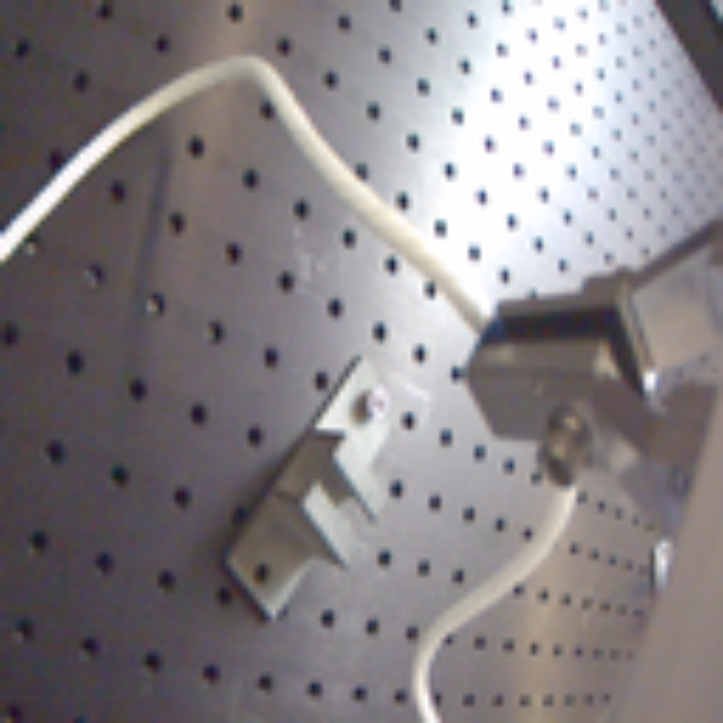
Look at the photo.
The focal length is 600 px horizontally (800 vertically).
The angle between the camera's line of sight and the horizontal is 55°.
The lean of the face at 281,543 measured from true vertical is 88°.
